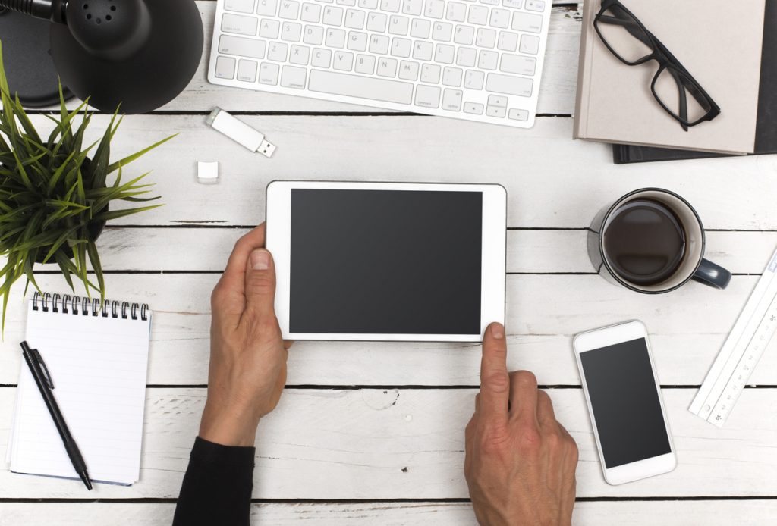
How long is the tablet at pixel (388, 260)? Roughly is fine.
=> ~19 centimetres.
Actual length of the black coffee mug, please. Roughly is fine.
=> ~12 centimetres.
To pick up the tablet at pixel (388, 260), how wide is it across? Roughly is fine.
=> ~13 centimetres.
How big is the black pen along its longest side? Roughly is fine.
=> ~14 centimetres.
need distance the spiral notepad at pixel (84, 388) to the black coffee mug at pixel (652, 243)
Roughly is fine.
=> ~49 centimetres.
